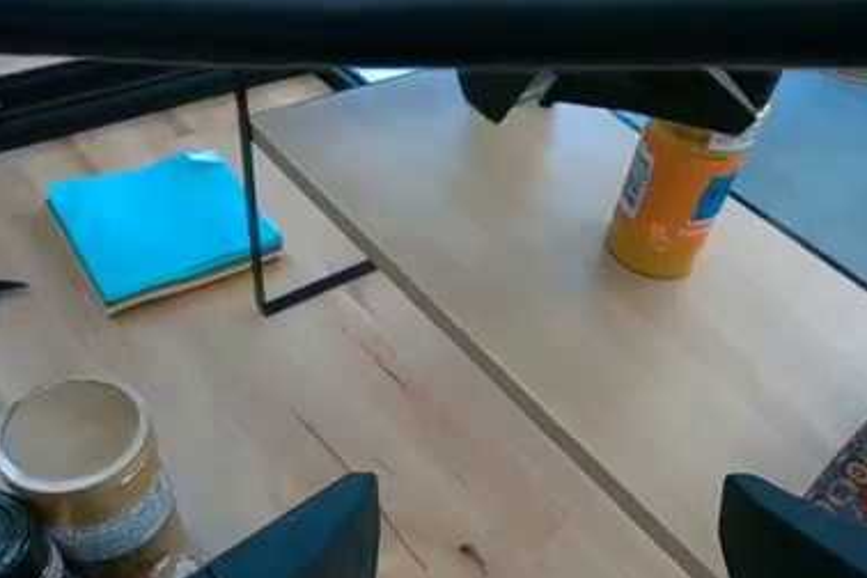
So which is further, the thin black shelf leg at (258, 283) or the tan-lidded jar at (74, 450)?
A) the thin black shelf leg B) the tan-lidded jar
A) the thin black shelf leg

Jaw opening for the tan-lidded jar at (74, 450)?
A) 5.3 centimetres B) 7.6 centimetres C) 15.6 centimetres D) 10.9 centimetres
A) 5.3 centimetres

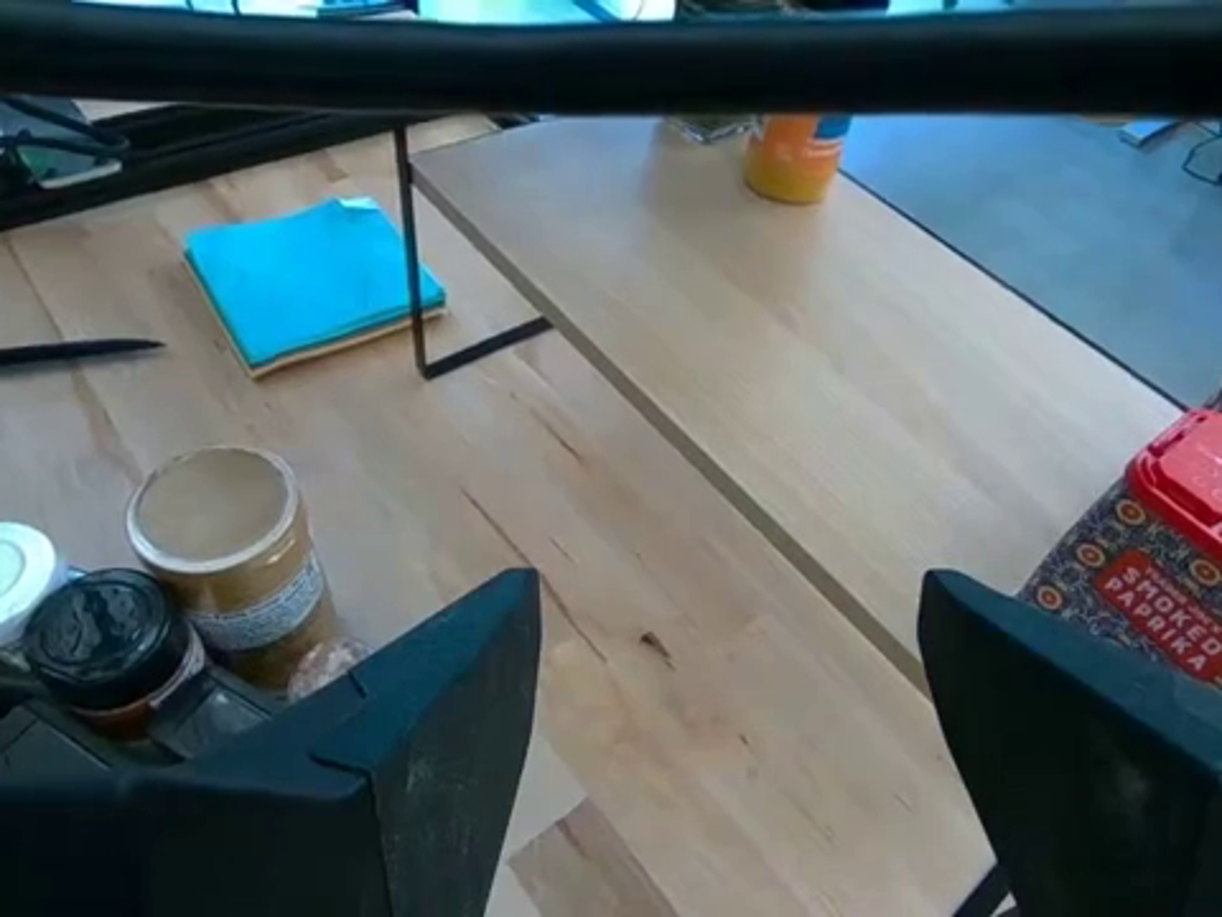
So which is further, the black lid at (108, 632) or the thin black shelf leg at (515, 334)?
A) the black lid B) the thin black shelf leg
B) the thin black shelf leg

